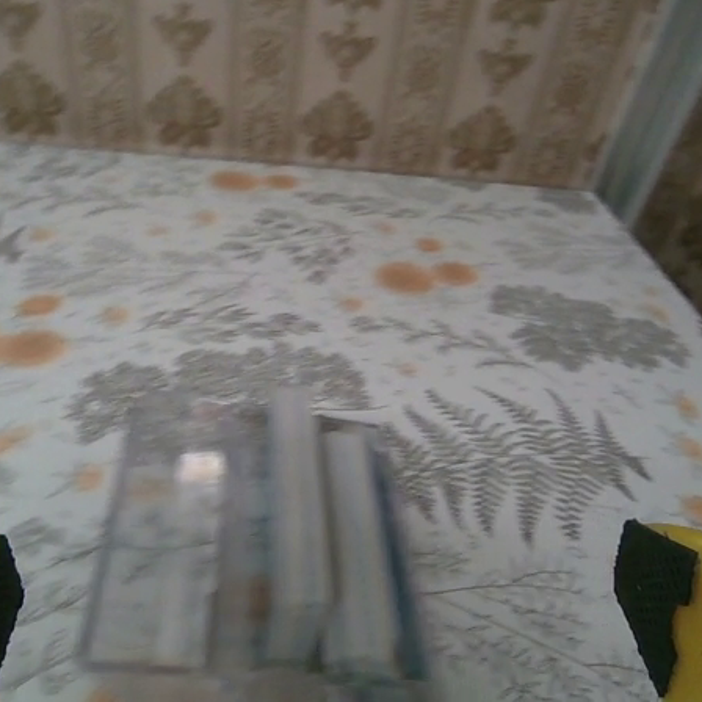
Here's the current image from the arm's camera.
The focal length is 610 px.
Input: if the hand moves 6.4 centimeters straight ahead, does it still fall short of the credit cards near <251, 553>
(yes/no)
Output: Yes.
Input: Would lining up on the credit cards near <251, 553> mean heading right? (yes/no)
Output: No.
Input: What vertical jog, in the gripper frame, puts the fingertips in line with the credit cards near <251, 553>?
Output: Down 12.1 centimeters.
